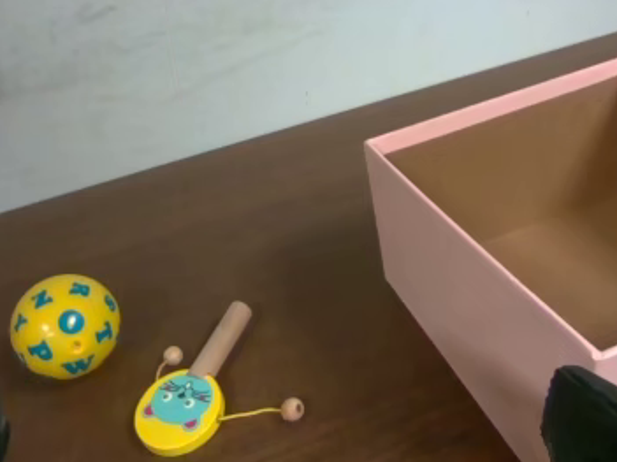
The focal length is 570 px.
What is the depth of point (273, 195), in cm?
51.1
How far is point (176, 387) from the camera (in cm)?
32.2
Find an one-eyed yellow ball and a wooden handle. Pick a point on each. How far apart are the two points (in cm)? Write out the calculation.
One-eyed yellow ball: pixel (64, 327), depth ≈ 32.8 cm
Wooden handle: pixel (220, 343), depth ≈ 34.3 cm
Offset in the image plane ≈ 8.9 cm
Depth offset = 34.3 - 32.8 = 1.5 cm
Distance = sqrt(offset in the image plane^2 + depth offset^2) = sqrt(8.9^2 + 1.5^2) = 9.0 cm
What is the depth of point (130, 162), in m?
0.615
